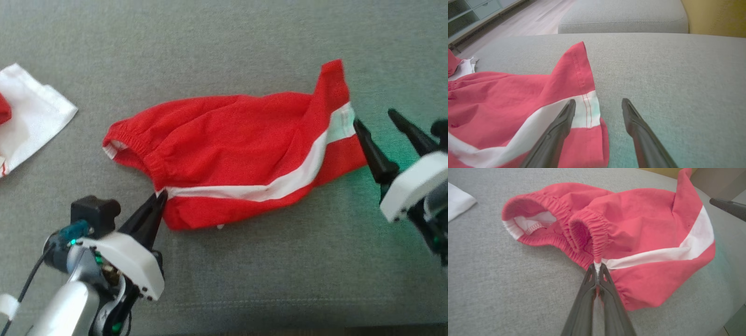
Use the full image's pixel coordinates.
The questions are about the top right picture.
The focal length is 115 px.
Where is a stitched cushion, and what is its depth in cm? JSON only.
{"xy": [622, 21], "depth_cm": 43.2}
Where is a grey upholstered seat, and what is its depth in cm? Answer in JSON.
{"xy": [668, 69], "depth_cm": 18.7}
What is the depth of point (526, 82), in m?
0.173
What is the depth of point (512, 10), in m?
2.220
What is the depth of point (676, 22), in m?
0.394
